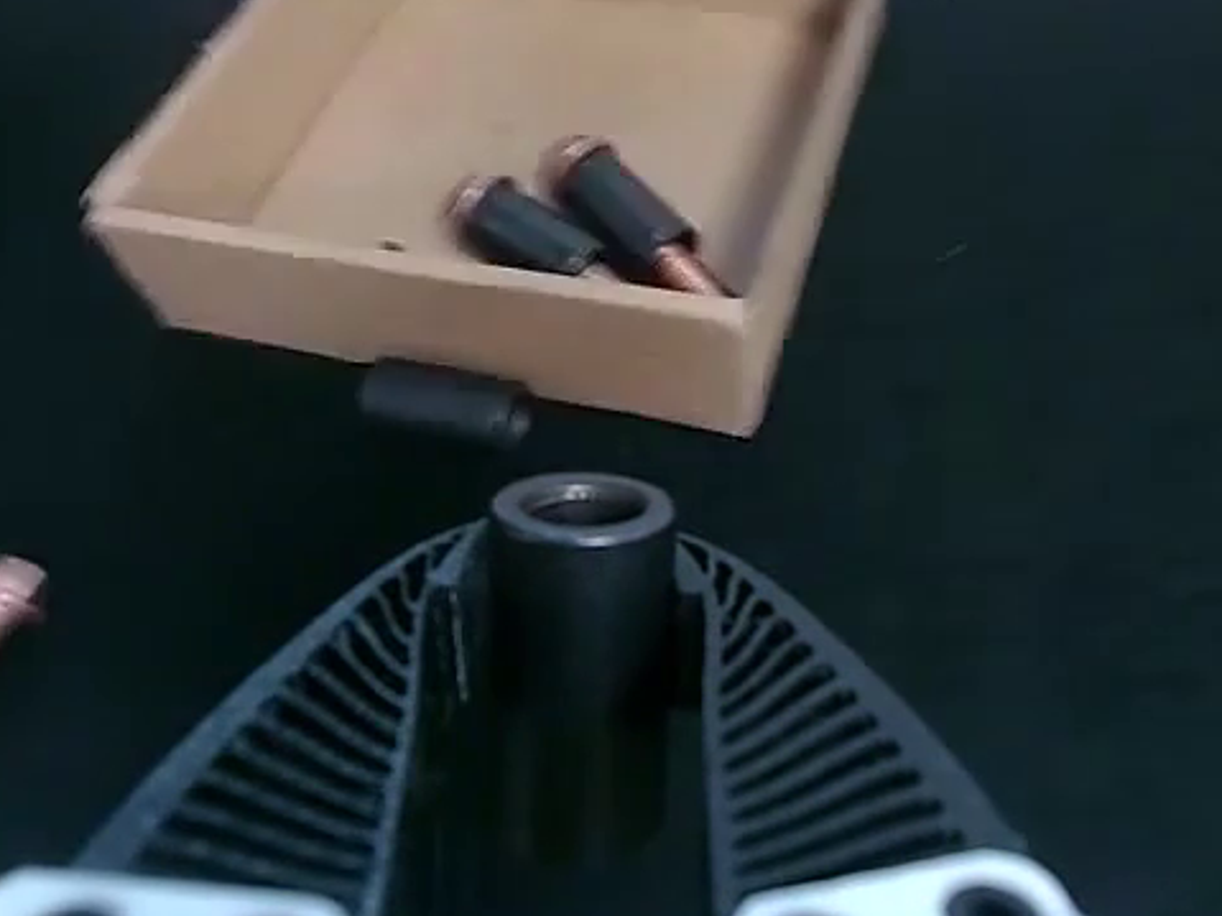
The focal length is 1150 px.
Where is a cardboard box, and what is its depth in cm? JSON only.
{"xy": [470, 8], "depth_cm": 37.2}
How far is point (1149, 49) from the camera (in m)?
0.328
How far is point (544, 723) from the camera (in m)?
0.122
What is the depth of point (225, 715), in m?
0.095
